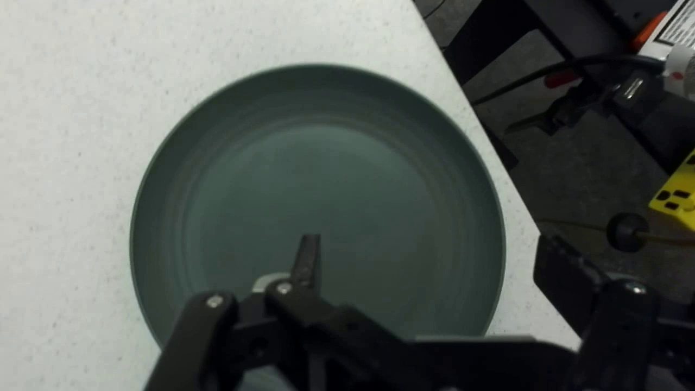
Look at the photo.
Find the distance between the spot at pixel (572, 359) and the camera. approx. 8 cm
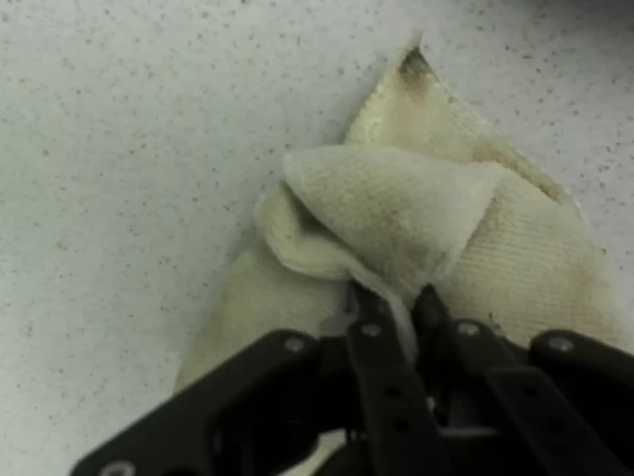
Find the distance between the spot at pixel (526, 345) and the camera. approx. 16 cm
